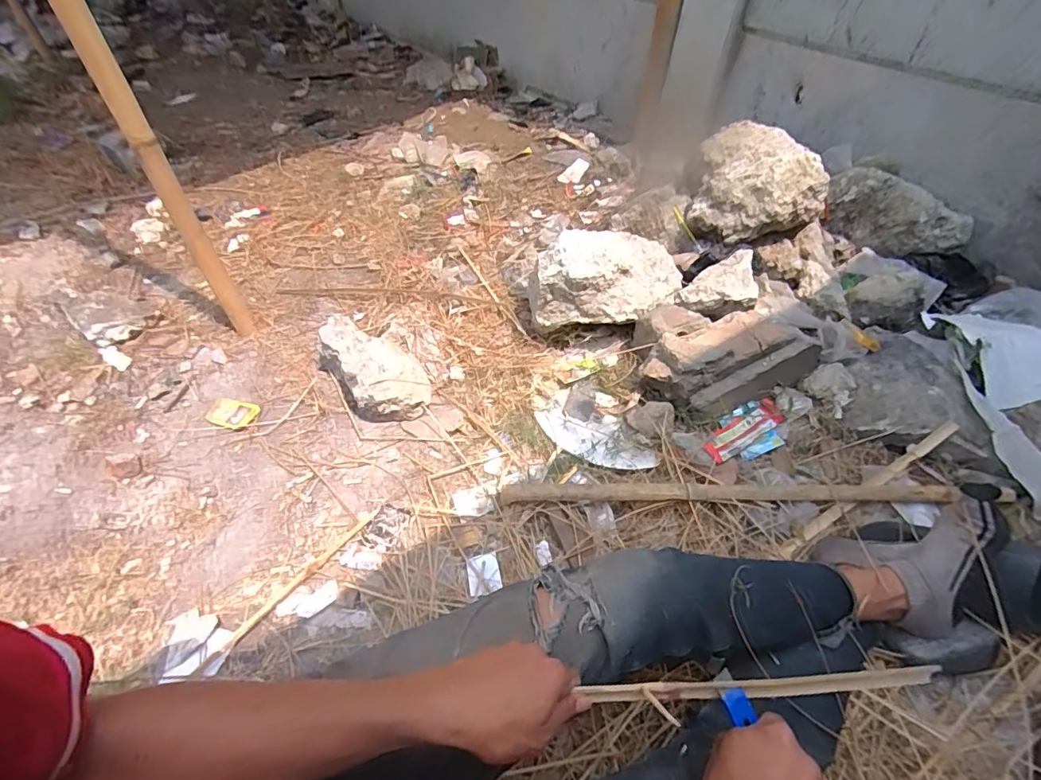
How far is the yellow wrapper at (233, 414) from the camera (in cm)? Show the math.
Endpoints: (208, 411), (255, 419)
True span: about 10.6 cm
Span in pixels = sqrt((255 - 208)^2 + (419 - 411)^2) = 48 px
Focal length: about 490 px
Depth = focal length * true span / span in pixels = 490 * 10.6 / 48 = 108.2 cm
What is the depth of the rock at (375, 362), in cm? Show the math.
Endpoints: (322, 323), (415, 416)
True span: about 29.8 cm
Span in pixels = sqrt((415 - 322)^2 + (416 - 323)^2) = 132 px
Depth = focal length * true span / span in pixels = 490 * 29.8 / 132 = 110.6 cm
